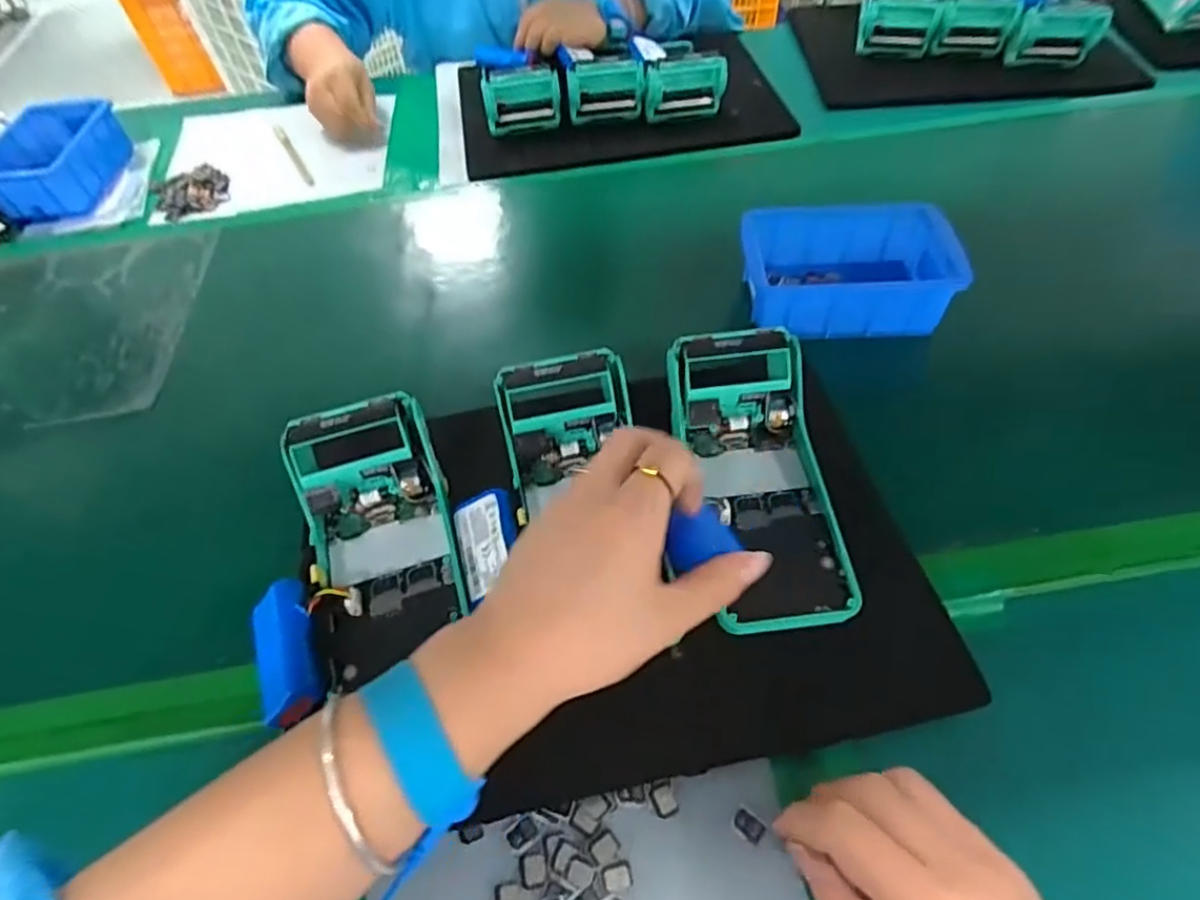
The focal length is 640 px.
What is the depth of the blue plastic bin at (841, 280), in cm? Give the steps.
Opposite edges: (743, 273), (971, 267)
Real size ~ 17.0 cm
Size in the image = sqrt((971 - 743)**2 + (273 - 267)**2) = 228 px
Depth = focal length * real size / size in the image = 640 * 17.0 / 228 = 47.7 cm
